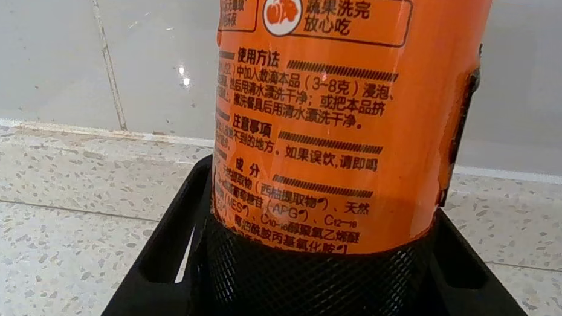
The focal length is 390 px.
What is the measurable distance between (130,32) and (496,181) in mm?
186

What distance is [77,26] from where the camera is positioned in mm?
181

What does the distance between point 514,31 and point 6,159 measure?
0.253 metres

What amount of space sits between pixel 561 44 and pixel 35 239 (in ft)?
0.859

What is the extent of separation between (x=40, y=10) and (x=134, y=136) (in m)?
0.070

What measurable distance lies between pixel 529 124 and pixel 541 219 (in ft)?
0.149

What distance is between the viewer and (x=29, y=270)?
179mm

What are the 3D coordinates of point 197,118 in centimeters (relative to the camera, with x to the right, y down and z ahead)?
(-4.2, -2.0, 19.9)

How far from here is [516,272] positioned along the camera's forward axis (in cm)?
18.4

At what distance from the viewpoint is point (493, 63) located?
180 millimetres

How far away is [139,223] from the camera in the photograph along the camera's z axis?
0.686 feet

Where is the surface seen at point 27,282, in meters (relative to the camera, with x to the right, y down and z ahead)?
(-0.118, 0.058, 0.173)

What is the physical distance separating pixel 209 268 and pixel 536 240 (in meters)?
0.173

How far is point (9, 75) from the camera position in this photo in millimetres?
198

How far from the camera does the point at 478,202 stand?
0.621 feet

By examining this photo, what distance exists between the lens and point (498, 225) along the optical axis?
19.1cm

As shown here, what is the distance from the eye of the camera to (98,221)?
0.685 feet

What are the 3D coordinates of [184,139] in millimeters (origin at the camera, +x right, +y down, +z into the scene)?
(-51, -9, 205)
